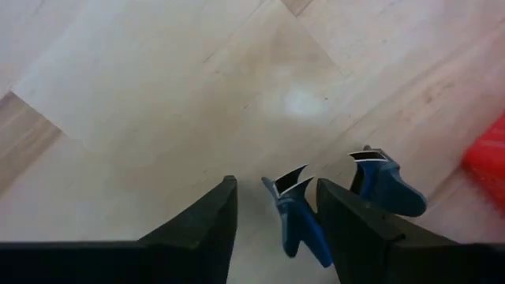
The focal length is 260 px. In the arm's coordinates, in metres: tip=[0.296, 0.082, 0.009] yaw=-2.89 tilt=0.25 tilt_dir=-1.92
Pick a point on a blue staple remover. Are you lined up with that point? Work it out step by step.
Blue staple remover: at (300, 217)
Where the gripper would land: (268, 176)
Gap right in the picture ≈ 0.009 m
Gap up in the picture ≈ -0.012 m
Picture right, in the arm's axes = (cos(yaw), sin(yaw)) = (cos(-2.89), sin(-2.89)) = (-0.969, -0.249)
Picture up, in the arm's axes = (-sin(yaw), cos(yaw)) = (0.249, -0.969)
Move = gap right × picture right + gap up × picture up = 0.009 × (-0.969, -0.249) + (-0.012) × (0.249, -0.969) = (-0.012, 0.009) m
New position = tip + move = (0.296, 0.082) + (-0.012, 0.009) = (0.284, 0.091) m
Distance to move = √((-0.012)² + 0.009²) = 0.015 m
Lined up (within 0.02 m)? 0.015 < 0.02, so yes
